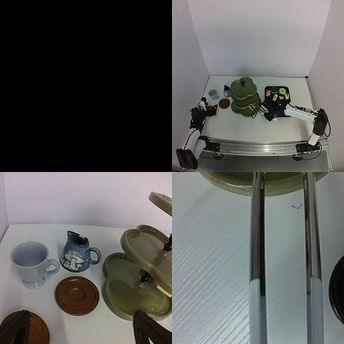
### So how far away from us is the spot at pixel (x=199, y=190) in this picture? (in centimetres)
22.0

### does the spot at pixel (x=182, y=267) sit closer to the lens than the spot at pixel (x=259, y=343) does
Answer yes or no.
No

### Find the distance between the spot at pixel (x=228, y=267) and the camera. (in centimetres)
21.6

